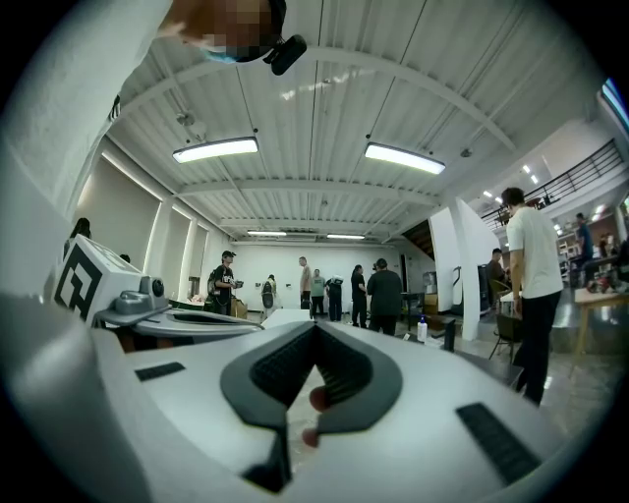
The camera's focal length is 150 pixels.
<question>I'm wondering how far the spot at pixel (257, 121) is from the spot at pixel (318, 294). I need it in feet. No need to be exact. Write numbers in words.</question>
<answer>Fourteen feet.</answer>
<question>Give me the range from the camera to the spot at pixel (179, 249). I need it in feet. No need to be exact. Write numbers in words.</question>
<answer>Nine feet.</answer>
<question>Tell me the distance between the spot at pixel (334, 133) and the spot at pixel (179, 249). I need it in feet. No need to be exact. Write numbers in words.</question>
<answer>Twelve feet.</answer>
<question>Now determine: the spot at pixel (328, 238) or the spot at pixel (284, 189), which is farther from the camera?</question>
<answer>The spot at pixel (328, 238).</answer>
